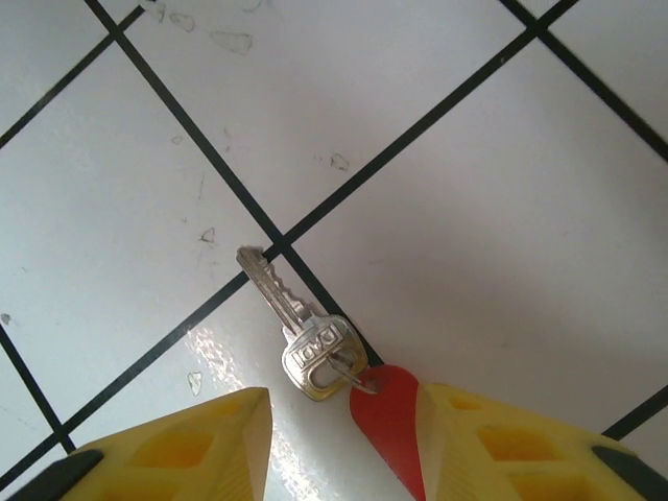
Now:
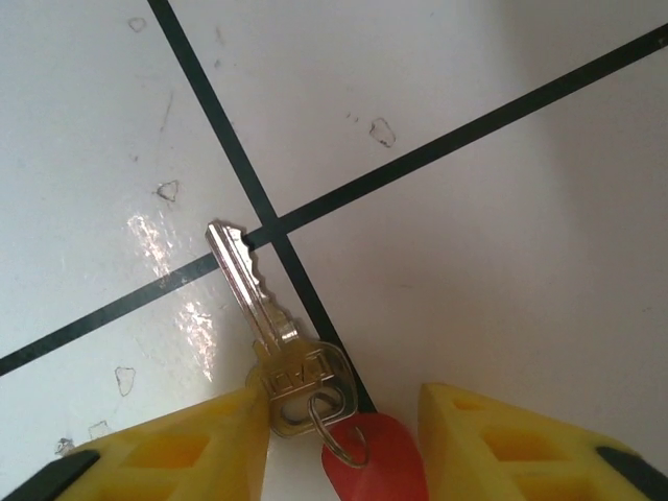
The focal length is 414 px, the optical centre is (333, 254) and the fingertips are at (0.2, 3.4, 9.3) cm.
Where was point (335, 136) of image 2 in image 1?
[309, 172]
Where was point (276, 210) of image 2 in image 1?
[280, 230]
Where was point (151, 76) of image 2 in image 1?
[189, 168]
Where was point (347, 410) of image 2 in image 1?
[360, 365]
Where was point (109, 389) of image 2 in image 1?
[185, 392]
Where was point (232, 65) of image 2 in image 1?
[236, 147]
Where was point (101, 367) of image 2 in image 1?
[178, 376]
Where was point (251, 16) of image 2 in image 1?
[243, 116]
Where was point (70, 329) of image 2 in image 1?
[154, 350]
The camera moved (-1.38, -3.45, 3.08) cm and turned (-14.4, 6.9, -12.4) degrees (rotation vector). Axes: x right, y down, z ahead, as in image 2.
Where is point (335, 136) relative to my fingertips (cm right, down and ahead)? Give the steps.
Same point in image 1: (309, 172)
Lens distortion: small
With the camera's turn undone = (309, 172) rotated by (14.4, -6.9, 12.4) degrees = (286, 45)
Shift in y = 45 - 136 = -91 px
Pixels from centre = 45 - 254 = -209 px
Depth = (focal length * move down - pixels from centre * move ahead) / shift = (414 * (-3.45) - (-209) * 3.08) / (-91) = (-1428.3 - (-643.72)) / (-91) = -784.58 / (-91) = 8.6 cm
Right of the camera = (x - centre x) * depth / focal length = (335 - 333) * 8.6 / 414 = 0.0 cm
Down from the camera = (y - centre y) * depth / focal length = (136 - 254) * 8.6 / 414 = -2.5 cm
From the fingertips = (right, down, depth) - fingertips = (0.0, -2.5, 8.6) - (0.2, 3.4, 9.3) = (-0.2, -5.9, -0.7) cm
Is that point where the fingertips would close? no
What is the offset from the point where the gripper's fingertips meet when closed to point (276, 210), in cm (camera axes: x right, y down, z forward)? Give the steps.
Same point in image 1: (280, 230)
Lens distortion: small
With the camera's turn undone = (280, 230) rotated by (14.4, -6.9, 12.4) degrees = (243, 103)
Shift in y = 103 - 210 = -107 px
Pixels from centre = 103 - 254 = -151 px
Depth = (focal length * move down - pixels from centre * move ahead) / shift = (414 * (-3.45) - (-151) * 3.08) / (-107) = (-1428.3 - (-465.08)) / (-107) = -963.22 / (-107) = 9.0 cm
Right of the camera = (x - centre x) * depth / focal length = (276 - 333) * 9.0 / 414 = -1.2 cm
Down from the camera = (y - centre y) * depth / focal length = (210 - 254) * 9.0 / 414 = -1.0 cm
From the fingertips = (right, down, depth) - fingertips = (-1.2, -1.0, 9.0) - (0.2, 3.4, 9.3) = (-1.4, -4.4, -0.3) cm
Is that point where the fingertips would close? no
